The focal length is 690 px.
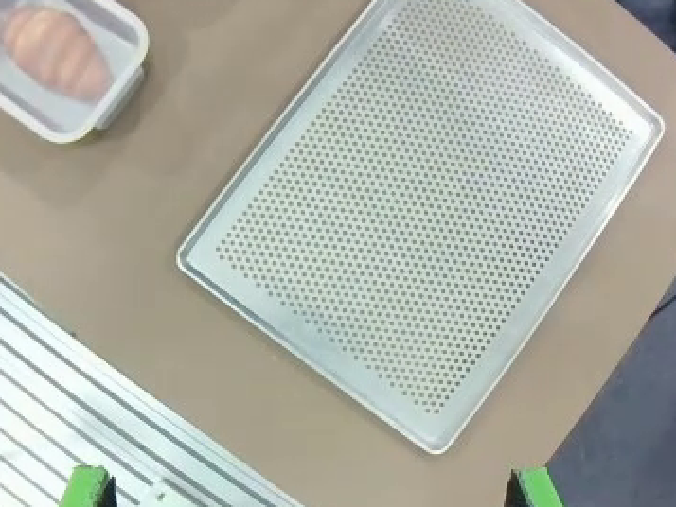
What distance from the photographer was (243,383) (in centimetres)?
61.6

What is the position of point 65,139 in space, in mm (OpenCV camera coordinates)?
(-233, -101, 554)

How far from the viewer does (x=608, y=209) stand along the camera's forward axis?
0.640 meters

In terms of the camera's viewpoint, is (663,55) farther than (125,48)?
Yes

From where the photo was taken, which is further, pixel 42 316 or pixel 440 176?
pixel 42 316

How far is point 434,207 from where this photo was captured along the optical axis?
24.91 inches

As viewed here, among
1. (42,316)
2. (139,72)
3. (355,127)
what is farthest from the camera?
(42,316)

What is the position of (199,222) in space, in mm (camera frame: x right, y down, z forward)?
(-124, -29, 608)

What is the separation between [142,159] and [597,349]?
0.473 meters

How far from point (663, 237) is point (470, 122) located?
232 millimetres

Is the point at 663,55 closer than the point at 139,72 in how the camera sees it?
No

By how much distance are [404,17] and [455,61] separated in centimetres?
6.5

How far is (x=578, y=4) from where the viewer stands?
2.145 ft

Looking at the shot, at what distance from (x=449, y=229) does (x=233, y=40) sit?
27.1 cm

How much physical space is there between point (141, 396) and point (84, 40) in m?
0.396

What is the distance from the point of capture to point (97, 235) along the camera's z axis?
614 millimetres

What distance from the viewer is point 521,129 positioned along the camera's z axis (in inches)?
25.27

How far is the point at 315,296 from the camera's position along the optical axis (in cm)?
62.2

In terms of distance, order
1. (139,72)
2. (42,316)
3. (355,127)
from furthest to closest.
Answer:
(42,316)
(355,127)
(139,72)

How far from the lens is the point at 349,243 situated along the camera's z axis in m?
0.626

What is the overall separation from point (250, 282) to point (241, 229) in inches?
1.93

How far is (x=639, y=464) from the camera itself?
150.5 cm

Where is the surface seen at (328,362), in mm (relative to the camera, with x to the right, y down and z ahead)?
(-8, 99, 619)
